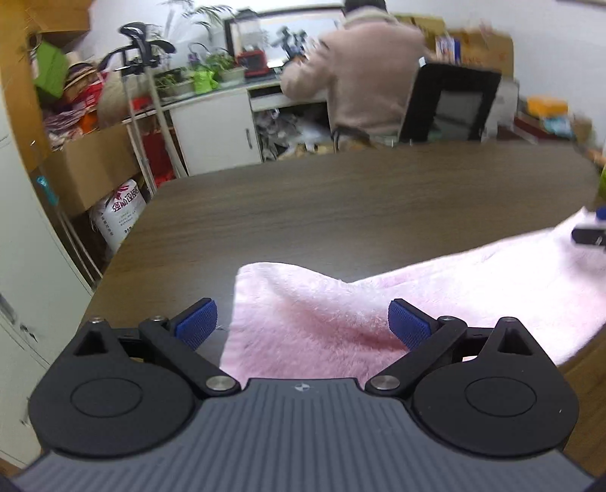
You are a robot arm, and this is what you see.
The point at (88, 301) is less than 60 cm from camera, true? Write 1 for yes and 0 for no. 0
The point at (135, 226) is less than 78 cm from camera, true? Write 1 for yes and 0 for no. 1
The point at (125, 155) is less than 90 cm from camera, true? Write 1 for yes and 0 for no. 0
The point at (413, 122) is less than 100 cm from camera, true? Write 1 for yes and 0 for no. 1
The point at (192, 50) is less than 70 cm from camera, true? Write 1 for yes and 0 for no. 0
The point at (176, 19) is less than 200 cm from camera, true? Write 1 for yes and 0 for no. 1
